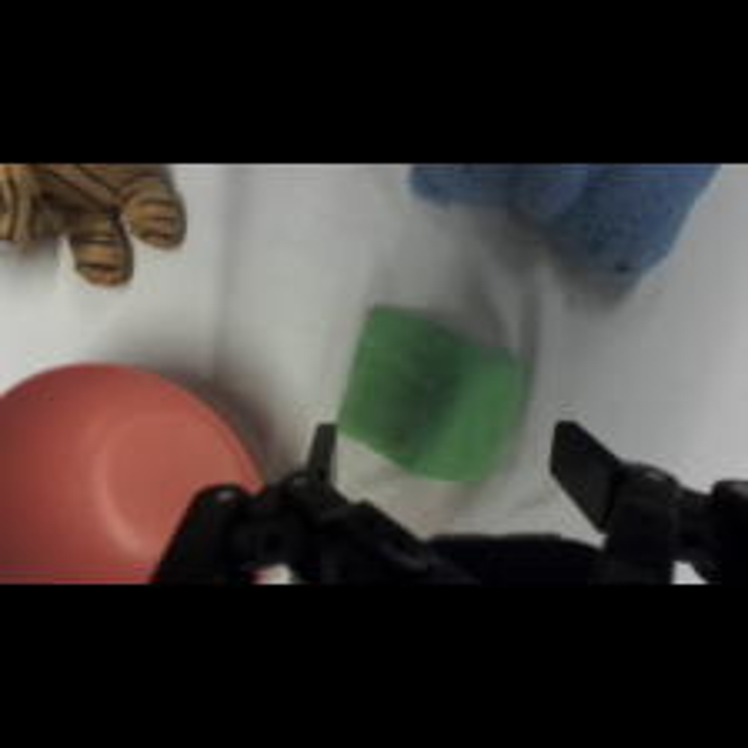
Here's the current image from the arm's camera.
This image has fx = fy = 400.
Using the usual image convention with the origin at the top-left corner, which has a smaller row index: the green block at <425, 399> or the striped brown toy at <88, 205>? Return JSON.
=> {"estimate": "the striped brown toy"}
In a Ken Burns effect going from the striped brown toy at <88, 205> to the green block at <425, 399>, does the view drift right or left? Return JSON.
=> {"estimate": "right"}
Turn the image upside down: which of the green block at <425, 399> or the striped brown toy at <88, 205> would now appear higher? Return JSON.
=> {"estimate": "the green block"}
Is a rightward sweep from the image centre the one that risks meeting the pink bowl at <98, 465>? Return JSON.
=> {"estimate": "no"}
